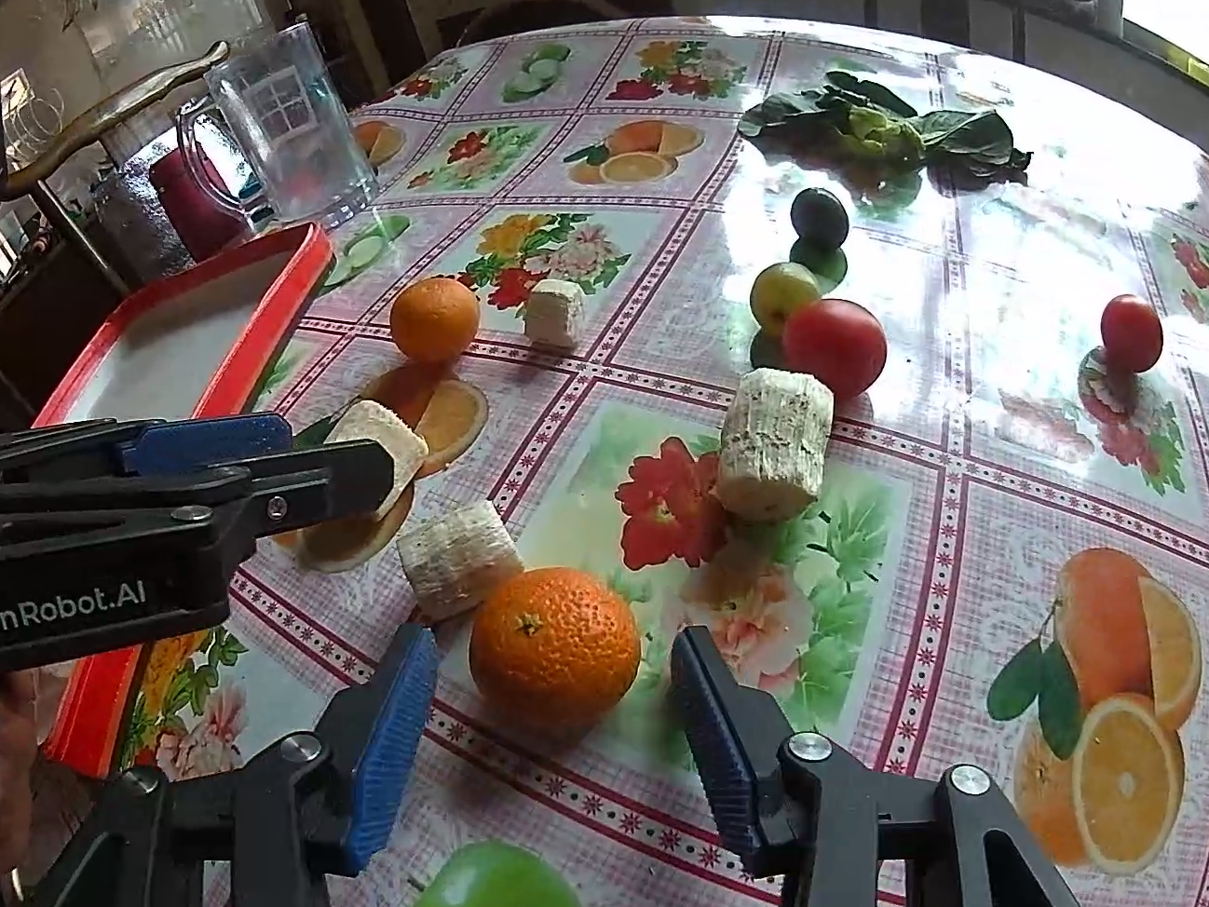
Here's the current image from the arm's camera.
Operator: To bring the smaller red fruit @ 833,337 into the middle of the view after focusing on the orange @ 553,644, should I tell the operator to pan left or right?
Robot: Right
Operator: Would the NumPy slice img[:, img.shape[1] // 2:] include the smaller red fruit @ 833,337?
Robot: Yes
